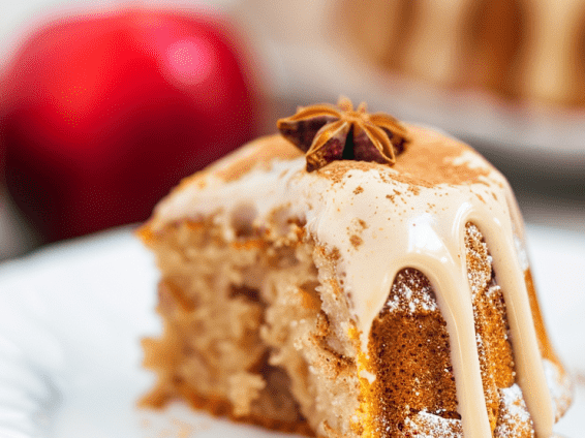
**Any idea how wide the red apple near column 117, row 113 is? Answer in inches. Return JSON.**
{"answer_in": 2.8}

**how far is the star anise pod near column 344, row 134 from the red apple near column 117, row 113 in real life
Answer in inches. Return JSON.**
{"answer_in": 4.8}

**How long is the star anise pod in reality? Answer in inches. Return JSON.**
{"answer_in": 1.1}

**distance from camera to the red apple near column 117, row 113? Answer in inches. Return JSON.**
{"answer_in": 20.0}

